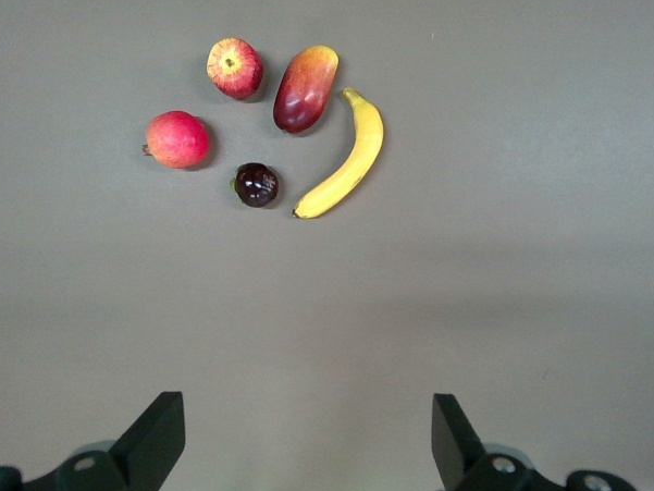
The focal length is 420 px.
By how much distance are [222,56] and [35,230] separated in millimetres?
388

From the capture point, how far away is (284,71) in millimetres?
598

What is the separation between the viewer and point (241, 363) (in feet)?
2.142

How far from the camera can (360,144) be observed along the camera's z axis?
0.571 m

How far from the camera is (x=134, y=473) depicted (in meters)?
0.115

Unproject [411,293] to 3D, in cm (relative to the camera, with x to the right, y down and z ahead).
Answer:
(12.7, 7.2, 62.9)

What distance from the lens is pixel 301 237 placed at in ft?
2.051

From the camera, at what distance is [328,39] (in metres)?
0.590

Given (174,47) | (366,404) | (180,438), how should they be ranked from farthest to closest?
(366,404) → (174,47) → (180,438)

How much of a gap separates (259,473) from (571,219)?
624mm

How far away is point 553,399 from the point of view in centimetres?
64.1

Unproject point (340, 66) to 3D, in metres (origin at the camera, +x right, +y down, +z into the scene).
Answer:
(0.018, -0.249, 0.593)

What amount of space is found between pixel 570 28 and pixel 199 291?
645 millimetres

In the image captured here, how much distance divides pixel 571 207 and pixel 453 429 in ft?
1.922

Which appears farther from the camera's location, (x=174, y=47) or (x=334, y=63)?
(x=174, y=47)

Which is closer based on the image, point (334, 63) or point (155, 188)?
point (334, 63)

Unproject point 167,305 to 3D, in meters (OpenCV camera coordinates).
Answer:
(-0.245, 0.092, 0.646)

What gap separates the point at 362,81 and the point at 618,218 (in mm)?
419

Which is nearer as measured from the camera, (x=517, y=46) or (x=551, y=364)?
(x=517, y=46)

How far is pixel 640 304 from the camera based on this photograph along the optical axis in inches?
24.26

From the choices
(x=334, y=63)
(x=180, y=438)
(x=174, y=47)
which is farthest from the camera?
(x=174, y=47)

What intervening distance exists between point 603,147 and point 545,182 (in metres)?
0.093

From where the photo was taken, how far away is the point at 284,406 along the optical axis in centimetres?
66.0
